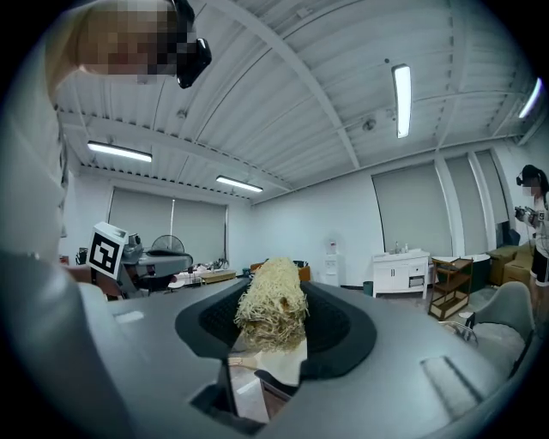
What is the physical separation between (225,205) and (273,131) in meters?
3.143

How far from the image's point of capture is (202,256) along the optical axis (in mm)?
3474

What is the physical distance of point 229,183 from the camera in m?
2.489

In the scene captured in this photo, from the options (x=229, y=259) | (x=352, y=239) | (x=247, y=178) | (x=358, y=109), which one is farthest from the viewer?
(x=229, y=259)

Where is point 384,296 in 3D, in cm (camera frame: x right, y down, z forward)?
(193.4, 143.4, 170.7)

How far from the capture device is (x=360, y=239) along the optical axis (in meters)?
2.472

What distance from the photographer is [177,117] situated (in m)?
1.187

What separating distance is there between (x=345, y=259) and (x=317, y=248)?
0.721 metres

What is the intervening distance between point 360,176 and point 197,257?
4789mm

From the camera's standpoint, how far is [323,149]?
84.49 inches

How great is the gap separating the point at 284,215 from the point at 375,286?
9.443 feet

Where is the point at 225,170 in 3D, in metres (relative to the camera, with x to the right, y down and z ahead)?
(-1.166, -1.044, 2.682)

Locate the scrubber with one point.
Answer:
(271, 304)

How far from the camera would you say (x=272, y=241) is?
4106mm

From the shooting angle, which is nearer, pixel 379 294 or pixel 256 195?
pixel 379 294

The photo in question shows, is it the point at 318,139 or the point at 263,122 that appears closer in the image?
the point at 263,122

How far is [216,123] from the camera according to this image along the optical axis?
56.58 inches

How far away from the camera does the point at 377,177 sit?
2342 millimetres
